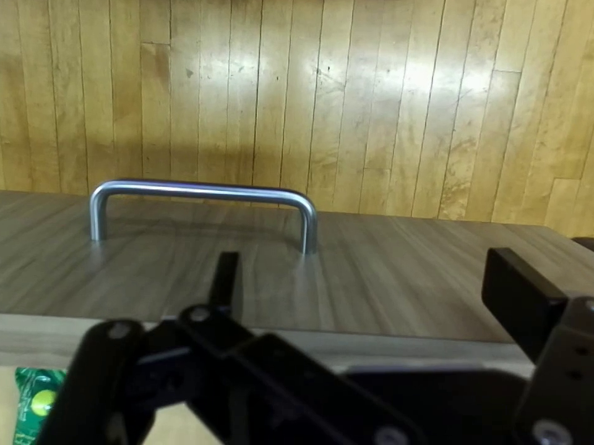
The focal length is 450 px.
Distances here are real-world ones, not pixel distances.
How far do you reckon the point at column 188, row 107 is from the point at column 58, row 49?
Roughly 263 mm.
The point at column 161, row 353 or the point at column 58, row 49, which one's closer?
The point at column 161, row 353.
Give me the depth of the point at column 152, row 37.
Roughly 840 mm.
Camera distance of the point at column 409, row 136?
Roughly 913 mm.
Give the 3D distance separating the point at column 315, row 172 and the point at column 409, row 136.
Roughly 200 mm.
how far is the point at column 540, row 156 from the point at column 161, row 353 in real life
Roughly 993 mm.
